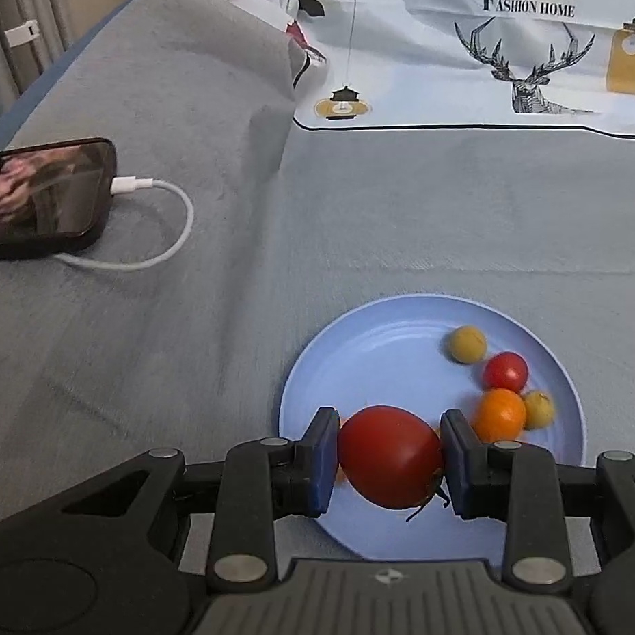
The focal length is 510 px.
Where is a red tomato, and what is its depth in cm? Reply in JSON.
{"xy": [390, 453], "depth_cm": 13.0}
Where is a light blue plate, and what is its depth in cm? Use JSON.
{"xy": [379, 354], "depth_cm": 34.9}
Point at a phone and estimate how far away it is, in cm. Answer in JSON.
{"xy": [37, 199], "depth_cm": 20.5}
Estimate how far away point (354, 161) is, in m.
0.49
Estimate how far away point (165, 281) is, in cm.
26.3
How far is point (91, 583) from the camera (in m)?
0.05
